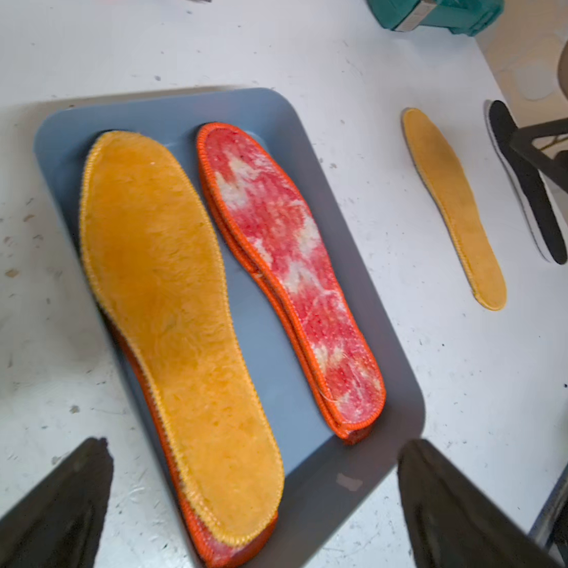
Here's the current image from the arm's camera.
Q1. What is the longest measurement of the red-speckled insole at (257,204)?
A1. 9.5 inches.

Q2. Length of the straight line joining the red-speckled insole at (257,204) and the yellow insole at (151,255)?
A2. 3.5 inches.

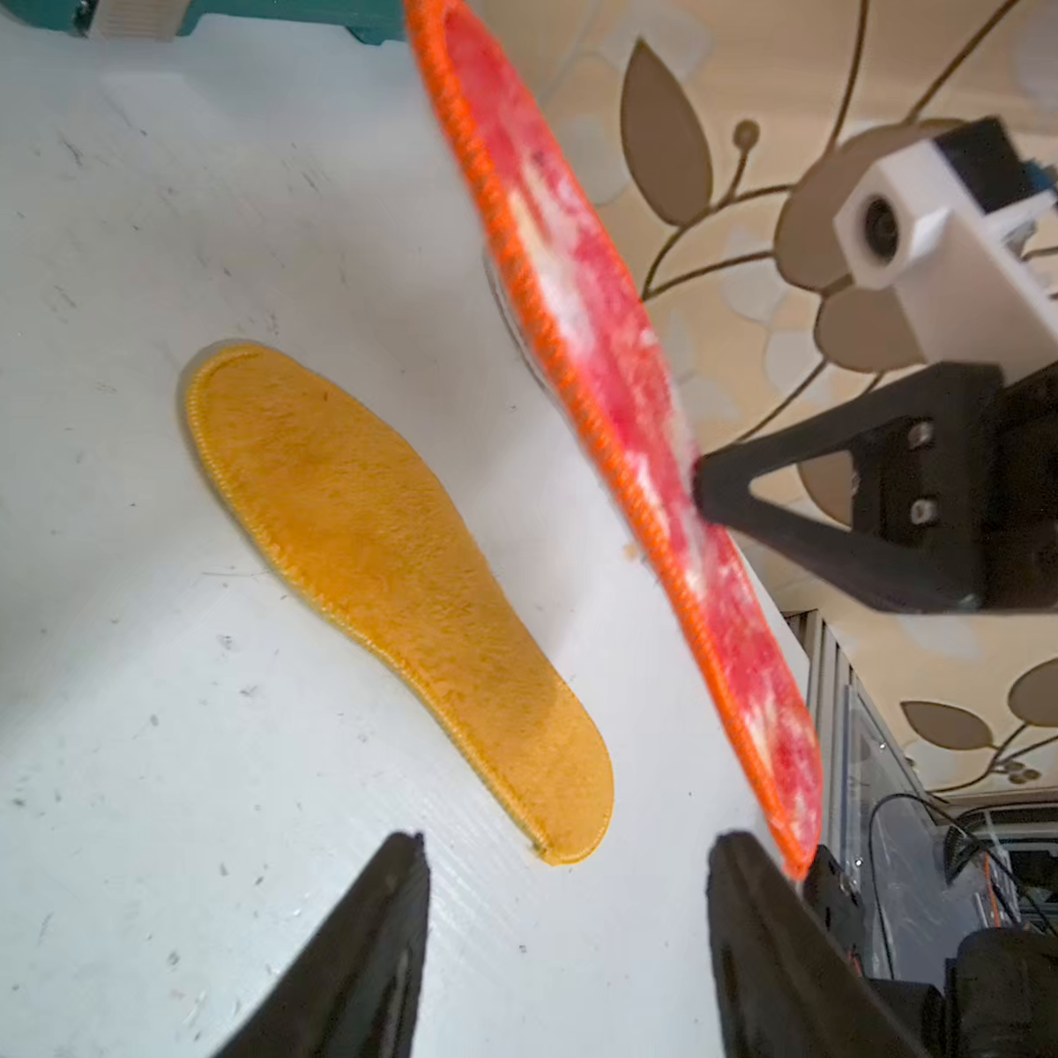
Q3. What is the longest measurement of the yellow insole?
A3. 9.4 inches.

